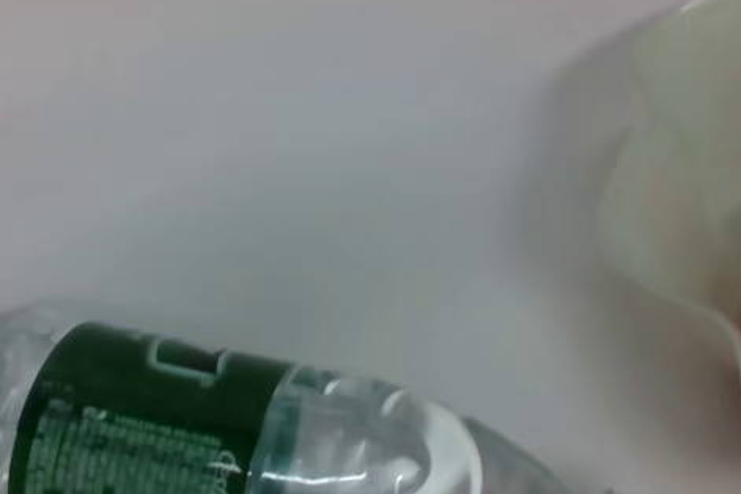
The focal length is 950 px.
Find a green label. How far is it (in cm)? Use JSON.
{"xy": [137, 427], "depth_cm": 20.7}
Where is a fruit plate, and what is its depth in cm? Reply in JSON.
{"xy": [711, 188], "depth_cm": 28.9}
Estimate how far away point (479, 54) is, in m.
0.347
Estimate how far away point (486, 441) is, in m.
0.215
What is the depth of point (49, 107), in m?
0.342
